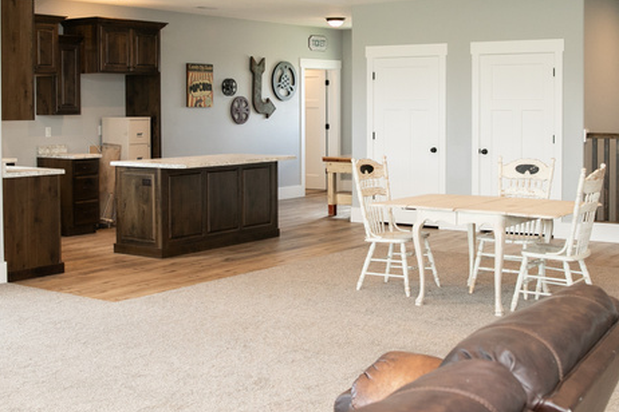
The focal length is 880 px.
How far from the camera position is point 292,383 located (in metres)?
4.45

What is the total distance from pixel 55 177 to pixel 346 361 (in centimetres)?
368

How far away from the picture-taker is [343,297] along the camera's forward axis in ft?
20.8

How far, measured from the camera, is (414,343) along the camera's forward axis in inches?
202

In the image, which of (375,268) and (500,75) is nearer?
(375,268)

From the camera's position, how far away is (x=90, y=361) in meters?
4.88

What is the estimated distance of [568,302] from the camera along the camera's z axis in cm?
230

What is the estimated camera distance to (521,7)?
29.9 feet

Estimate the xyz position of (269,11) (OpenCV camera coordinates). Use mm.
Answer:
(-514, -2559, 11371)

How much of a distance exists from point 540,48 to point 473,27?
0.84 meters

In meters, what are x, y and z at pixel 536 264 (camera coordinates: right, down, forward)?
(1.81, 0.46, 6.96)

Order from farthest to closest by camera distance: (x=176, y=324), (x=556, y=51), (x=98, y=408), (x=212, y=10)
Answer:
(x=212, y=10) > (x=556, y=51) > (x=176, y=324) > (x=98, y=408)

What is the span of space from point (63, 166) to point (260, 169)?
2.23 m

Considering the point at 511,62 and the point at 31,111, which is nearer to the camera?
the point at 31,111

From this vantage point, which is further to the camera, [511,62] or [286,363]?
[511,62]

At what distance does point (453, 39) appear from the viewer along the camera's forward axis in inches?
380

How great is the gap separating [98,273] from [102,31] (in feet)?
12.3

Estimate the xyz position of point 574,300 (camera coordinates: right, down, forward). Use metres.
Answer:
(0.70, 0.25, 2.33)

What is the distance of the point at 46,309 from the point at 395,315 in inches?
93.7

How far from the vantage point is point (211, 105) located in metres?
11.8

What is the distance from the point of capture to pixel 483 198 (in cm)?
653

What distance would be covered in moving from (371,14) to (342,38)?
3725mm

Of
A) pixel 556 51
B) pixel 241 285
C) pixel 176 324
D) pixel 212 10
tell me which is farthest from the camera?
pixel 212 10
